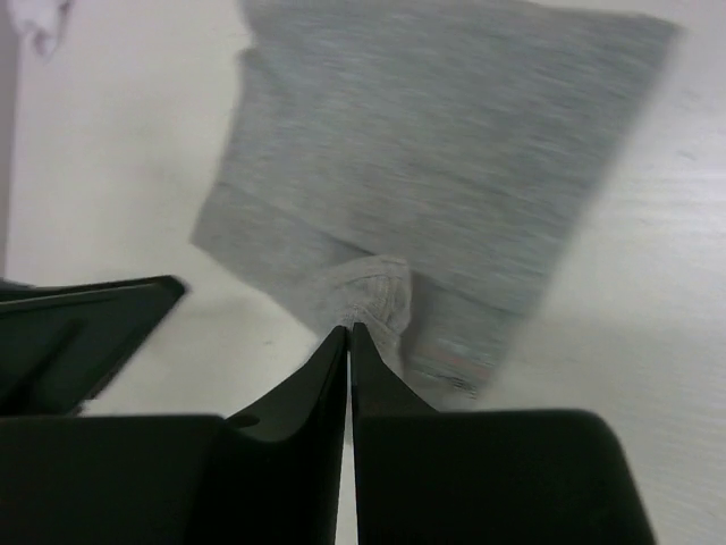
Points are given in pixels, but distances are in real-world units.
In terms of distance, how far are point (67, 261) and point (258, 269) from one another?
0.296 m

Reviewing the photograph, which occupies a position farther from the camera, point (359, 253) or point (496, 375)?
point (359, 253)

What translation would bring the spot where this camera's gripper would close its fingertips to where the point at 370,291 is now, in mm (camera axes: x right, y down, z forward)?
(8, -12, 68)

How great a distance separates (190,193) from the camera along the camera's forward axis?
341mm

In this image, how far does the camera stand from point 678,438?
16.7 cm

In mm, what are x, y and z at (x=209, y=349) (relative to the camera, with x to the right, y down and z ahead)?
(-114, 53, 325)

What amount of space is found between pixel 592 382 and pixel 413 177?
0.117m

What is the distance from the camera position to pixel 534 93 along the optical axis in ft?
0.607

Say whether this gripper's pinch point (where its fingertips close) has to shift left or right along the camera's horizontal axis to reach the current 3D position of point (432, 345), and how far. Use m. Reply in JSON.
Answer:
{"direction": "right", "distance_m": 0.038}

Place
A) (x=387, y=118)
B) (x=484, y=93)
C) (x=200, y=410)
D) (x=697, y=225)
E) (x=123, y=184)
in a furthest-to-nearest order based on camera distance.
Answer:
(x=123, y=184) → (x=200, y=410) → (x=387, y=118) → (x=484, y=93) → (x=697, y=225)

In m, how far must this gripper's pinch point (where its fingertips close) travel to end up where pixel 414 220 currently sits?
0.080

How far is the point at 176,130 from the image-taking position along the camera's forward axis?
0.353 metres

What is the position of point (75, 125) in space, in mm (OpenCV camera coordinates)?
(-299, -156, 455)

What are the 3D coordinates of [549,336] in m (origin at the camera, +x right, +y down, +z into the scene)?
(0.080, 0.026, 0.194)

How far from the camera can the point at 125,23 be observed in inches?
15.82

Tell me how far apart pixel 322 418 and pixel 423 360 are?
0.144 m

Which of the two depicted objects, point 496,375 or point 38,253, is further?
point 38,253

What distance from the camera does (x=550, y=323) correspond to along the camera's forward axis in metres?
0.194

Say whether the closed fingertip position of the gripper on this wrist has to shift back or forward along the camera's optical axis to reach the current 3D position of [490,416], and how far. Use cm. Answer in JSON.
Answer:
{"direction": "back", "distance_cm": 11.5}

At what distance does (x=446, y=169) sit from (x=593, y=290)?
3.17 inches

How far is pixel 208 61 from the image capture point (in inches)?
13.08

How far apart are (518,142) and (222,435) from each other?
184 mm

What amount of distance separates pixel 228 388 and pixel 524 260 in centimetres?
21.9

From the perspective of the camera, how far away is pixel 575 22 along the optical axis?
0.617 feet

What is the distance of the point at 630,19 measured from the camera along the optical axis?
17.8 cm

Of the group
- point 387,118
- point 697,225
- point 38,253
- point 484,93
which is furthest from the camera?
point 38,253

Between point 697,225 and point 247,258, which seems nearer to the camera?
point 697,225
